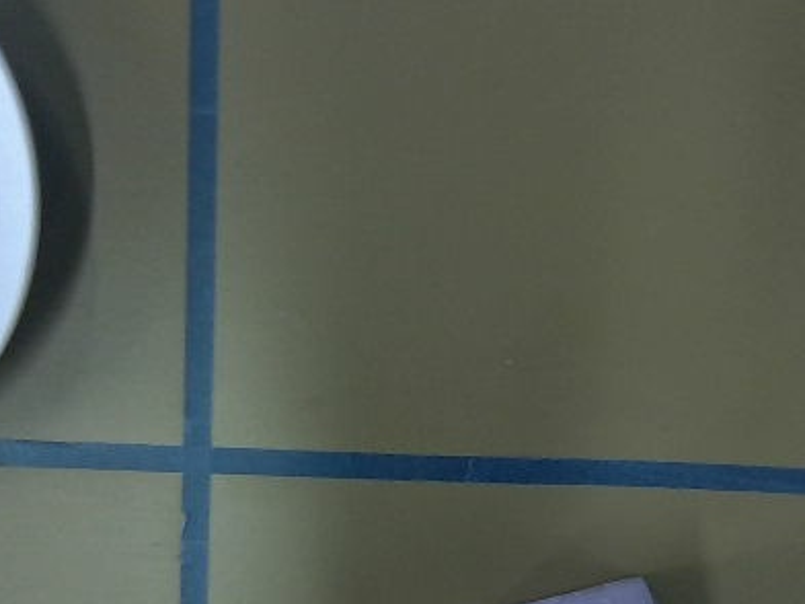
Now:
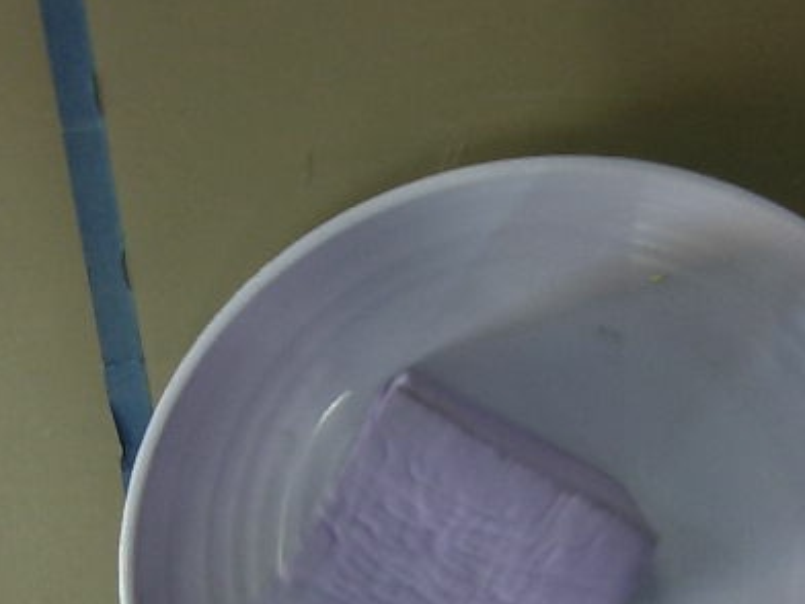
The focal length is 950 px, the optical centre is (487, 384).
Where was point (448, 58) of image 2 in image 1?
out of view
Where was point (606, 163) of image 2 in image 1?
out of view
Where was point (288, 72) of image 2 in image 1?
out of view
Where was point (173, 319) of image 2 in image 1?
out of view
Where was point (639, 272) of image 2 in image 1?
out of view
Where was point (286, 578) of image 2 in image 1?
out of view
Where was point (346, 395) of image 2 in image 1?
out of view
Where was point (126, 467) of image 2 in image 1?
out of view
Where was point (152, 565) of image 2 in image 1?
out of view
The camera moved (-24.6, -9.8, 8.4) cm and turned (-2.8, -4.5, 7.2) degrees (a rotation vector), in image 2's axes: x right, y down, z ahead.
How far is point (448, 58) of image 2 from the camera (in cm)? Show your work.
In image 1: out of view, so can't triangulate
Depth ≈ 21.4 cm
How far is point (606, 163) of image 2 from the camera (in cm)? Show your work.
In image 1: out of view, so can't triangulate
Depth ≈ 19.4 cm
